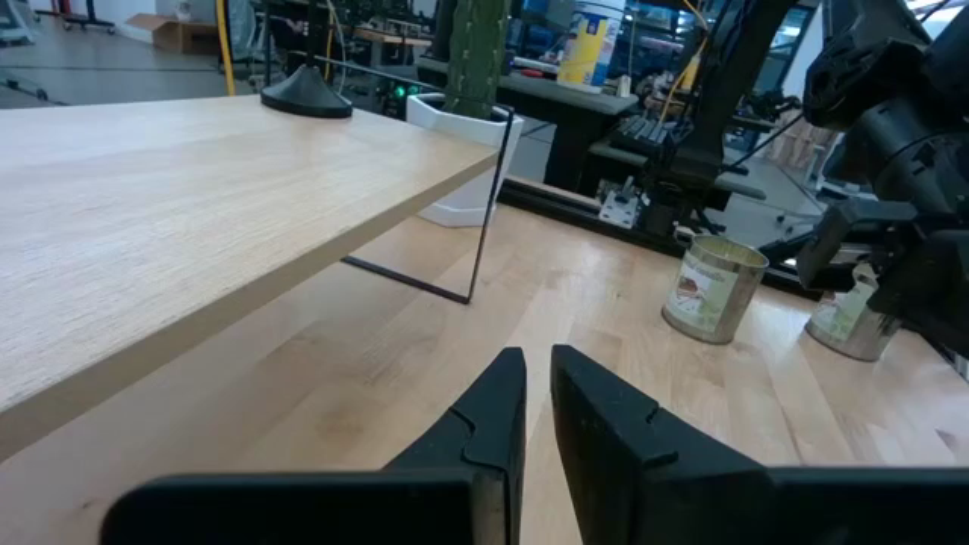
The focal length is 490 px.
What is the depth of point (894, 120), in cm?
30.2
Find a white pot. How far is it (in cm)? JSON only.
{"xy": [459, 209], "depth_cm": 61.9}
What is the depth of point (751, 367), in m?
0.47
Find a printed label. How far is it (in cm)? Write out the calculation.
Position in the image: (704, 282)
Opposite edges: (687, 323), (711, 266)
Size in pixels = sqrt((711 - 687)^2 + (323 - 266)^2) = 62 px
Physical size: about 6.3 cm
Distance = focal length * physical size / size in pixels = 490 * 6.3 / 62 = 49.8 cm
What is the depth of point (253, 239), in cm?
17.6
